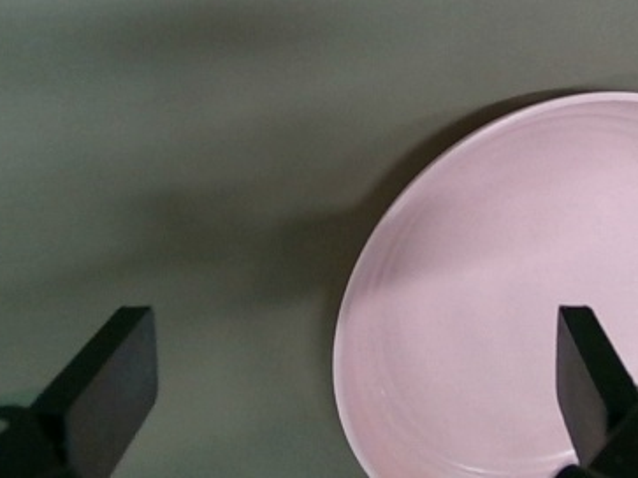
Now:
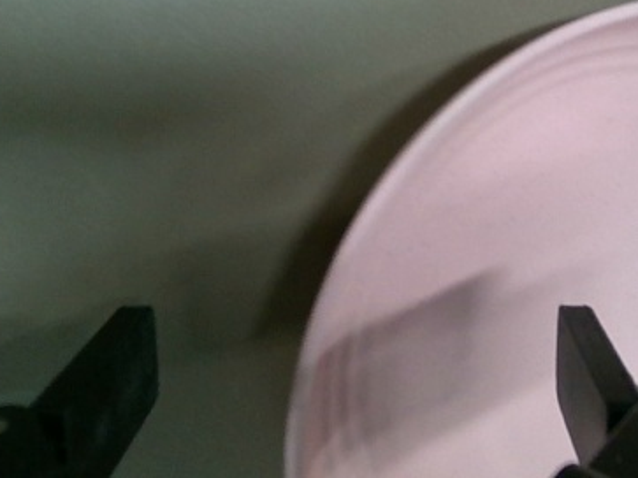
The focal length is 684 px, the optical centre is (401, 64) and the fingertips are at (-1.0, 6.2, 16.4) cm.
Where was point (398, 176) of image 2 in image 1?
[423, 180]
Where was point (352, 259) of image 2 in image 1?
[387, 233]
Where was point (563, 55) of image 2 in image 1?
[550, 115]
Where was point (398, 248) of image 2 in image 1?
[418, 230]
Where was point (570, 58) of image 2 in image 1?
[554, 117]
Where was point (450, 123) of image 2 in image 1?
[462, 153]
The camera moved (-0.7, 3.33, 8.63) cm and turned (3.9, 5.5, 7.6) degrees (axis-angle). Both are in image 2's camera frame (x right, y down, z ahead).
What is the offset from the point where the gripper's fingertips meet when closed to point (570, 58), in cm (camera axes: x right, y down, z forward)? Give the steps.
In image 1: (554, 117)
Lens distortion: small
Corrected for the turn = (554, 117) rotated by (-3.9, -5.5, -7.6) degrees = (496, 146)
Shift in y = 146 − 58 = 88 px
Pixels from centre = 146 − 64 = 82 px
Depth = (focal length × move down − pixels from centre × move ahead) ÷ shift = (684 × 3.33 − 82 × 8.63) ÷ 88 = (2277.72 − 707.66) ÷ 88 = 1570.06 ÷ 88 = 17.8 cm
Right of the camera = (x − centre x) × depth ÷ focal length = (570 − 401) × 17.8 ÷ 684 = 4.4 cm
Down from the camera = (y − centre y) × depth ÷ focal length = (58 − 64) × 17.8 ÷ 684 = -0.2 cm
Offset = (right, down, depth) − fingertips = (4.4, -0.2, 17.8) − (-1.0, 6.2, 16.4) = (5.4, -6.4, 1.4) cm
Would the fingertips close on that exact spot? no
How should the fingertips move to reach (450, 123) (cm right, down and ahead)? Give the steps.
In image 1: (462, 153)
Lens distortion: small
Corrected for the turn = (462, 153) rotated by (-3.9, -5.5, -7.6) degrees = (411, 196)
Shift in y = 196 − 123 = 73 px
Pixels from centre = 196 − 64 = 132 px
Depth = (focal length × move down − pixels from centre × move ahead) ÷ shift = (684 × 3.33 − 132 × 8.63) ÷ 73 = (2277.72 − 1139.16) ÷ 73 = 1138.56 ÷ 73 = 15.6 cm
Right of the camera = (x − centre x) × depth ÷ focal length = (450 − 401) × 15.6 ÷ 684 = 1.1 cm
Down from the camera = (y − centre y) × depth ÷ focal length = (123 − 64) × 15.6 ÷ 684 = 1.3 cm
Offset = (right, down, depth) − fingertips = (1.1, 1.3, 15.6) − (-1.0, 6.2, 16.4) = (2.1, -4.9, -0.8) cm
Would the fingertips close on that exact spot? no
